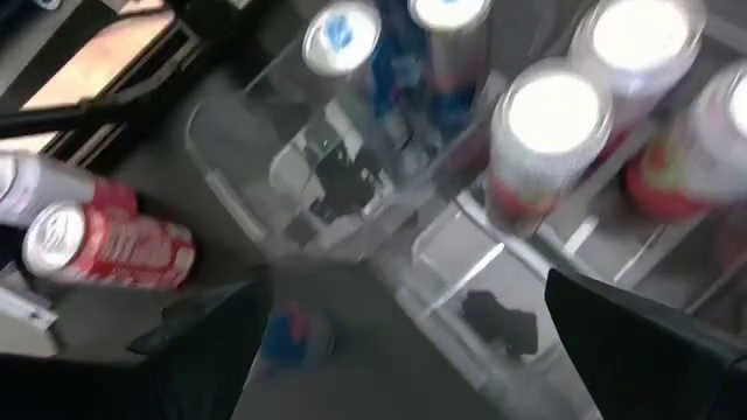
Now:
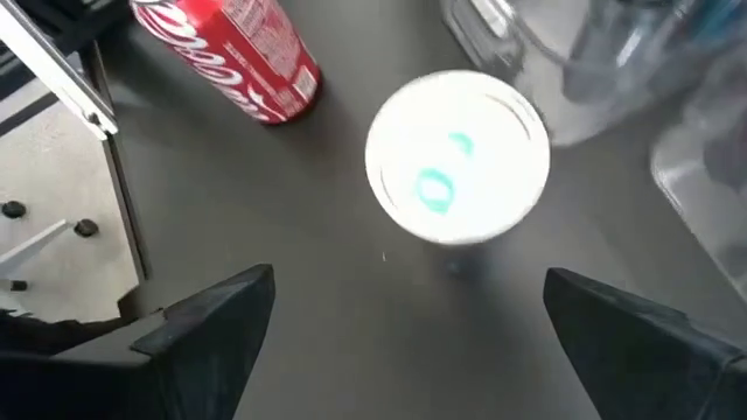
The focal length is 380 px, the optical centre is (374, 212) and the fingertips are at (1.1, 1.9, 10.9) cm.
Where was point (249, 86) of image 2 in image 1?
[141, 281]
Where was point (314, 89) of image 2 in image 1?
[194, 257]
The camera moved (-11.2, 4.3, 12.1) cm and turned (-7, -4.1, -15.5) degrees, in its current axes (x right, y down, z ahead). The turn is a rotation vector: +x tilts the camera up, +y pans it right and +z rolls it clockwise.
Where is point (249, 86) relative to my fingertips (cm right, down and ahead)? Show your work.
In image 1: (141, 281)
Lens distortion: small
Corrected for the turn = (141, 281) rotated by (7, 4.1, 15.5) degrees = (174, 175)
Shift in y = 175 − 86 = 89 px
Pixels from centre = 175 − 212 = -37 px
Depth = (focal length × move down − pixels from centre × move ahead) ÷ shift = (380 × 4.3 − (-37) × 12.1) ÷ 89 = (1634 − (-447.7)) ÷ 89 = 2081.7 ÷ 89 = 23.4 cm
Right of the camera = (x − centre x) × depth ÷ focal length = (249 − 374) × 23.4 ÷ 380 = -7.7 cm
Down from the camera = (y − centre y) × depth ÷ focal length = (86 − 212) × 23.4 ÷ 380 = -7.8 cm
From the fingertips = (right, down, depth) − fingertips = (-7.7, -7.8, 23.4) − (1.1, 1.9, 10.9) = (-8.8, -9.7, 12.5) cm
Between the fingers? no
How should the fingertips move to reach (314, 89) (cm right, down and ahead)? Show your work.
In image 1: (194, 257)
Lens distortion: small
Corrected for the turn = (194, 257) rotated by (7, 4.1, 15.5) degrees = (227, 166)
Shift in x = 227 − 314 = -87 px
Pixels from centre = 227 − 374 = -147 px
Depth = (focal length × move right − pixels from centre × move ahead) ÷ shift = (380 × (-11.2) − (-147) × 12.1) ÷ (-87) = (-4256 − (-1778.7)) ÷ (-87) = -2477.3 ÷ (-87) = 28.5 cm
Right of the camera = (x − centre x) × depth ÷ focal length = (314 − 374) × 28.5 ÷ 380 = -4.5 cm
Down from the camera = (y − centre y) × depth ÷ focal length = (89 − 212) × 28.5 ÷ 380 = -9.2 cm
From the fingertips = (right, down, depth) − fingertips = (-4.5, -9.2, 28.5) − (1.1, 1.9, 10.9) = (-5.6, -11.1, 17.6) cm
Between the fingers? no
